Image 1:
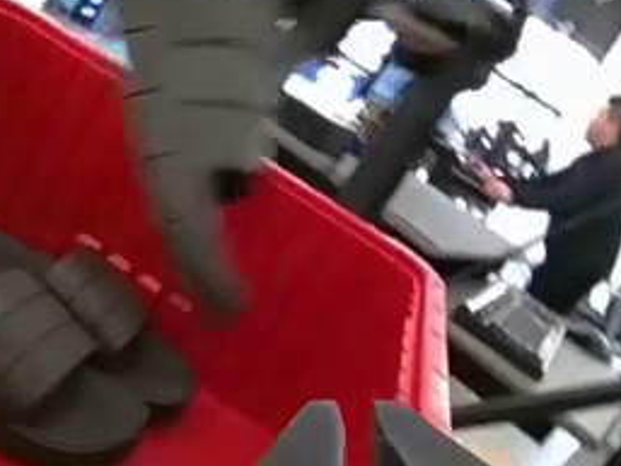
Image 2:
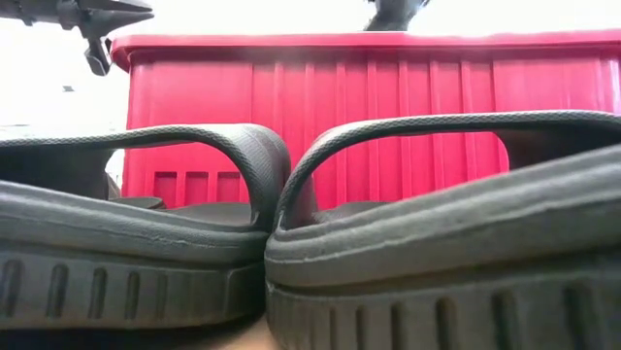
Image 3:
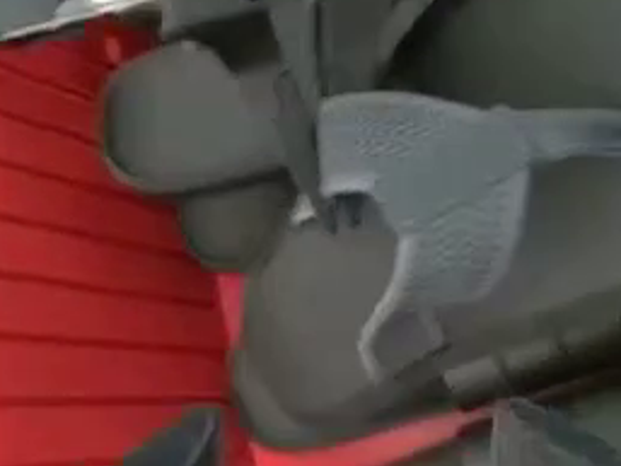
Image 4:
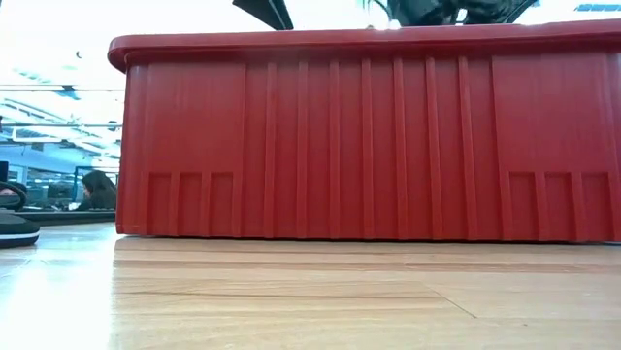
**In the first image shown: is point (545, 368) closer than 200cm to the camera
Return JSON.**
{"estimate": true}

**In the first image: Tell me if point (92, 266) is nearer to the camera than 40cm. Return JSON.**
{"estimate": false}

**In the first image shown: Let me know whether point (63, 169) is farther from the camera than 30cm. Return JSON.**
{"estimate": true}

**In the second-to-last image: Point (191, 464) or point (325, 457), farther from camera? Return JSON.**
{"estimate": "point (325, 457)"}

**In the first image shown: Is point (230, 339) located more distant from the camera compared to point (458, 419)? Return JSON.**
{"estimate": false}

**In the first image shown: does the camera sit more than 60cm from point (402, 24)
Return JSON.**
{"estimate": false}

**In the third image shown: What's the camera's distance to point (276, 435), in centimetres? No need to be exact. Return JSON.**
{"estimate_cm": 43}

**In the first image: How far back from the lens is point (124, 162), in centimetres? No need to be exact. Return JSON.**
{"estimate_cm": 62}

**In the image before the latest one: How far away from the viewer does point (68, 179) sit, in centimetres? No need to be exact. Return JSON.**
{"estimate_cm": 44}

